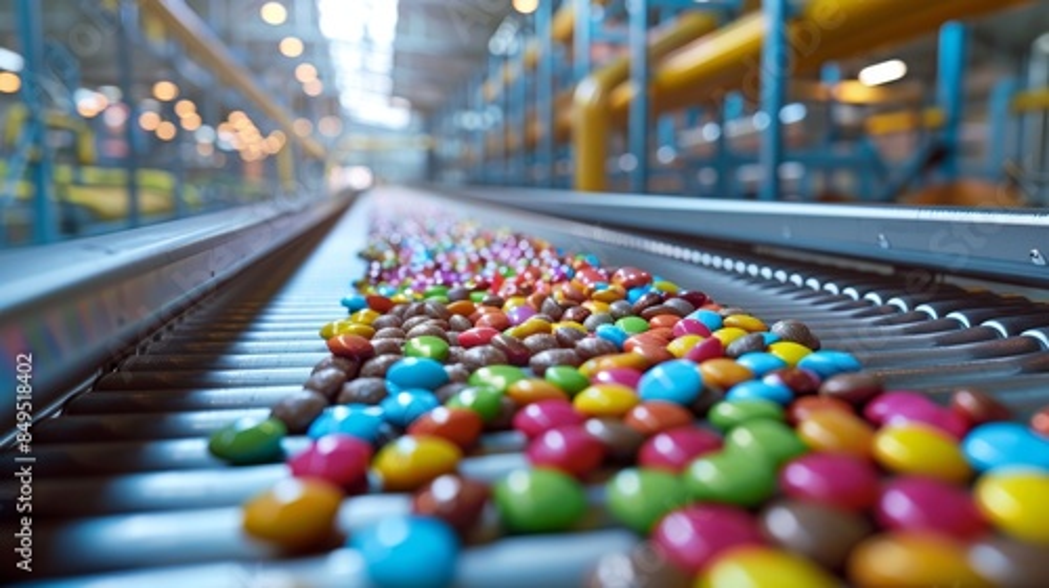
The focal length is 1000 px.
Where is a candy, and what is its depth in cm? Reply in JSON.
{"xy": [703, 534], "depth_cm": 13.1}
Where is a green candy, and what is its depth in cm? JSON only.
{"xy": [540, 500], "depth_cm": 14.5}
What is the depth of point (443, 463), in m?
0.160
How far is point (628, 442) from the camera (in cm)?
16.5
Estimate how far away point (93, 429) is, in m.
0.194
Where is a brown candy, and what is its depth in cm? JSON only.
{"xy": [815, 530], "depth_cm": 13.1}
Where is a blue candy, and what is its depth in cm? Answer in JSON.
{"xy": [349, 421], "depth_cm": 17.7}
